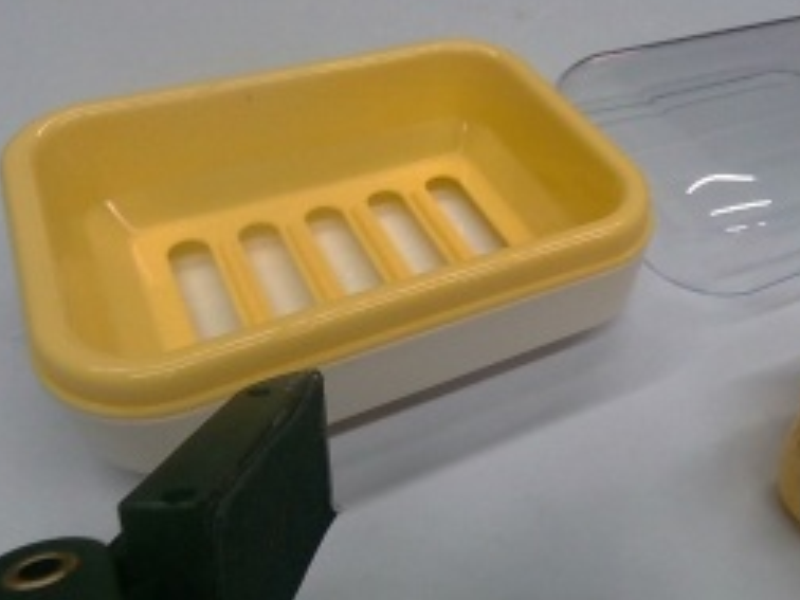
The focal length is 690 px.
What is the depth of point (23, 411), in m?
0.15
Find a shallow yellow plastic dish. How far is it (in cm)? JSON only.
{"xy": [363, 217], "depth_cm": 18.3}
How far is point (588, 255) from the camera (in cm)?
14.5
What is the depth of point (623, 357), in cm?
17.2
